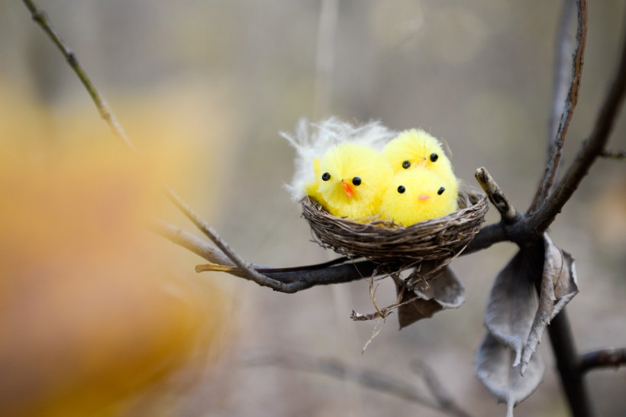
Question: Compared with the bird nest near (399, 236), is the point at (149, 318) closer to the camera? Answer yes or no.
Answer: Yes

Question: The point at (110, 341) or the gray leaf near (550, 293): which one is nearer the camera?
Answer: The point at (110, 341)

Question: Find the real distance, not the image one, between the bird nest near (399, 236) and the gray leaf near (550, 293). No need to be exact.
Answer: 5 cm

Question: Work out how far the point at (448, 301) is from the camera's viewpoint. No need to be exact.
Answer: 22 cm

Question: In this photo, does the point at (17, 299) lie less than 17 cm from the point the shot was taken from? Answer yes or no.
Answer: Yes

